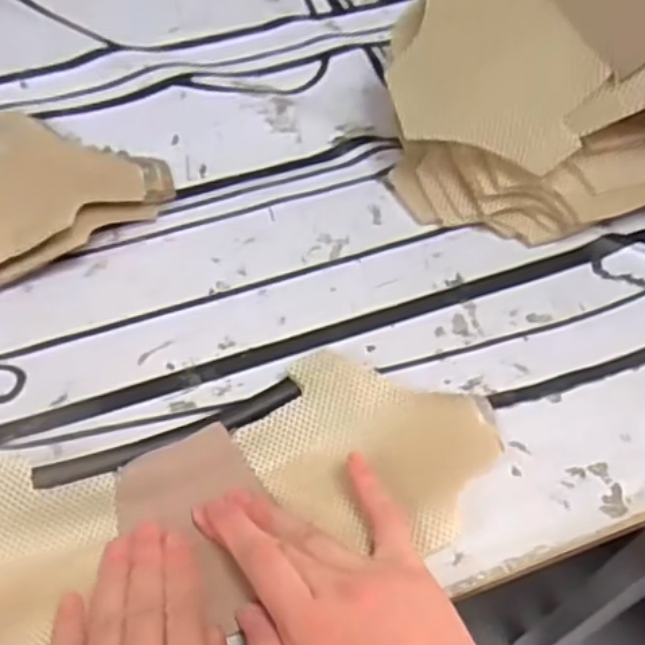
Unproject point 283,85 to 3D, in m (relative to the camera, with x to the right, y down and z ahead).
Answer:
(-0.030, -0.176, 0.635)

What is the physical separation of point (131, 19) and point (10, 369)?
33.0 cm

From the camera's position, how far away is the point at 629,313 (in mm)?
528

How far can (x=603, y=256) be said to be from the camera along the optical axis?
549mm

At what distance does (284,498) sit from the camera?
427 millimetres

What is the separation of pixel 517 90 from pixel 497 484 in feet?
0.801

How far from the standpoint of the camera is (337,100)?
0.629 metres

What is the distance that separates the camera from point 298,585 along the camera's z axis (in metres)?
0.357

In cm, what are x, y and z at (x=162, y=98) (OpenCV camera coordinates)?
(-12.0, -16.2, 61.8)

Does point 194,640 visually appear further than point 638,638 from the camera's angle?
No

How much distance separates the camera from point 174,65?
638mm

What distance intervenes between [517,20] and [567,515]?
301 millimetres

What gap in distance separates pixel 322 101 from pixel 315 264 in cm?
15.3

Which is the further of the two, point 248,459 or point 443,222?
point 443,222

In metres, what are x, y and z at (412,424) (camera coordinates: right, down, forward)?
(0.054, 0.062, 0.451)

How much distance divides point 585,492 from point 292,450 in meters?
0.178

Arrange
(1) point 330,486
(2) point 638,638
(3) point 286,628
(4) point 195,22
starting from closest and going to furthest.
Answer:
(3) point 286,628 < (1) point 330,486 < (4) point 195,22 < (2) point 638,638

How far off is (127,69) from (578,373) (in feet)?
1.340

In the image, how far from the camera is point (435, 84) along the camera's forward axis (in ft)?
1.714

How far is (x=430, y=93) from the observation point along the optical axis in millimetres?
525

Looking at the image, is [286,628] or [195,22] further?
[195,22]

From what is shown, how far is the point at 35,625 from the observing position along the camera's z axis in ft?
1.226

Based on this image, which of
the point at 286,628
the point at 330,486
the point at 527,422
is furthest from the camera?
the point at 527,422
